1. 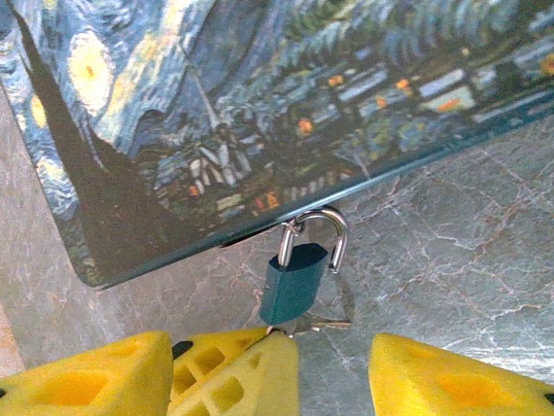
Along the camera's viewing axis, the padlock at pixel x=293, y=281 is 12.7 centimeters out.
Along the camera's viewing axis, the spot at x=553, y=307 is 11.9 centimeters out.
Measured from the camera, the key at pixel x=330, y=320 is 17.2 centimeters away.
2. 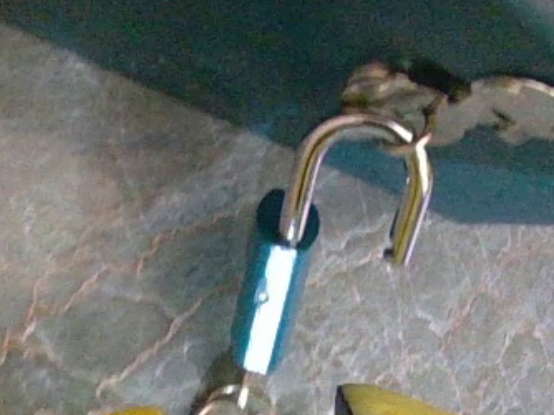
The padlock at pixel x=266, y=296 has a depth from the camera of 11.2 centimeters.
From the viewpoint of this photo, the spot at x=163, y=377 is 12.2 centimeters away.
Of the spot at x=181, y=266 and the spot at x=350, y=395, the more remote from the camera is the spot at x=181, y=266.
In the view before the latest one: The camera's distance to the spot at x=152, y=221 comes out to 11.0 centimeters.
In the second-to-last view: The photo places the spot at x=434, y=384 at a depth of 6.7 centimeters.
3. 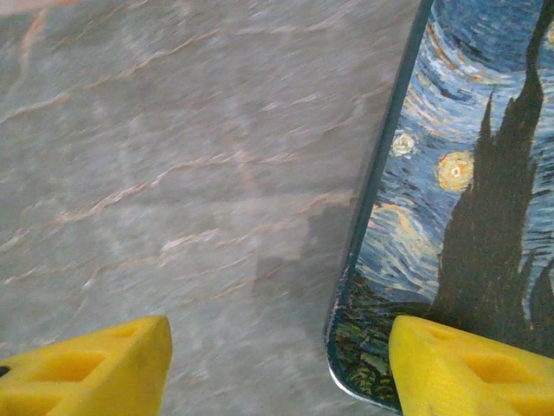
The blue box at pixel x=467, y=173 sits 9.1 centimeters from the camera.
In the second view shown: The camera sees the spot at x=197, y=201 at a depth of 12.6 centimeters.
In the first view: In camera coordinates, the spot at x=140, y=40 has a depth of 9.6 centimeters.
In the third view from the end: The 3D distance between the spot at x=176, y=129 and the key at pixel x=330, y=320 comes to 11.5 centimeters.
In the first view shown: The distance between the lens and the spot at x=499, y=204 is 12.2 centimeters.
